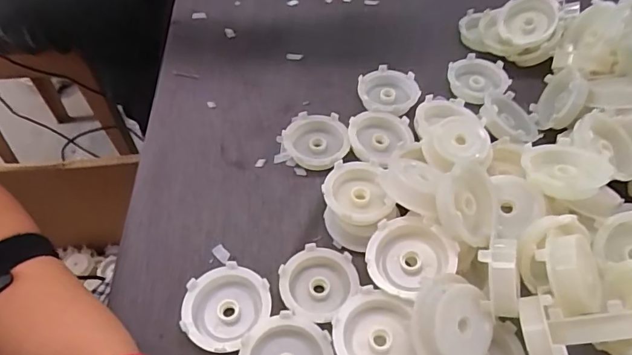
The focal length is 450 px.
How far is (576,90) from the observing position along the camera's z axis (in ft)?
1.224

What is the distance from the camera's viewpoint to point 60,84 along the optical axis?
143.7 centimetres

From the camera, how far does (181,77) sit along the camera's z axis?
1.514 ft

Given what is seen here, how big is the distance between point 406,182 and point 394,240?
4.1cm

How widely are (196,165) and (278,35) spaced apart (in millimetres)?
205

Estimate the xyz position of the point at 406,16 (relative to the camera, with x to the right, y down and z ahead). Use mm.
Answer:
(102, -181, 511)

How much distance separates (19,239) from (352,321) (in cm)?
20.6

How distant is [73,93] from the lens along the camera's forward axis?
4.842 feet

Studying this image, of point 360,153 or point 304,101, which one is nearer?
point 360,153

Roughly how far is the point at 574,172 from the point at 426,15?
0.928ft

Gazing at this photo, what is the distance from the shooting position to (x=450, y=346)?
0.257 meters

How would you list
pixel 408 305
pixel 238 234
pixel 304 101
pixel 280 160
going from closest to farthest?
pixel 408 305 < pixel 238 234 < pixel 280 160 < pixel 304 101

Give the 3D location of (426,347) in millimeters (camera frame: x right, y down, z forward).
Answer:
(63, 97, 258)

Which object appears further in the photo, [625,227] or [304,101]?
[304,101]

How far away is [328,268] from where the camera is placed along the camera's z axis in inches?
12.79

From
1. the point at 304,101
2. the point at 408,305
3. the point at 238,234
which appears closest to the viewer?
the point at 408,305

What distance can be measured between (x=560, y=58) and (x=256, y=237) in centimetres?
32.3

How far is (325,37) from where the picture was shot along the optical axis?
0.499m

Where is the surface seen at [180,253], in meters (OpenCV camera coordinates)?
(-0.101, 0.057, 0.338)

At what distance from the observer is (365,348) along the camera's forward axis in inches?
10.95

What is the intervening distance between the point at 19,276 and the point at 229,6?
1.392 feet

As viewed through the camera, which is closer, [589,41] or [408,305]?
[408,305]

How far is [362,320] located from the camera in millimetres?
289
